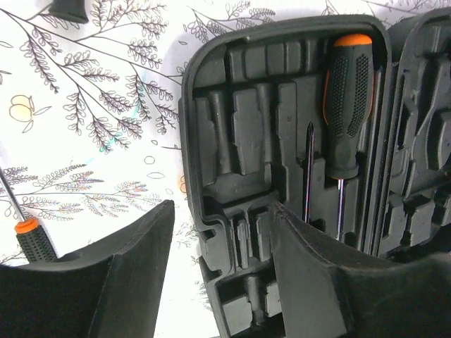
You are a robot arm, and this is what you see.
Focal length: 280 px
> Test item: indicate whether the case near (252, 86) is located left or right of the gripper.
right
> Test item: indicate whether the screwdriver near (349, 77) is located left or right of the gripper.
right
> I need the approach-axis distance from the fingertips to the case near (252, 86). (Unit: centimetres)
about 6.0 centimetres
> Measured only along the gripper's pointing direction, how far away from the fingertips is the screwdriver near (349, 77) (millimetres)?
about 71 millimetres
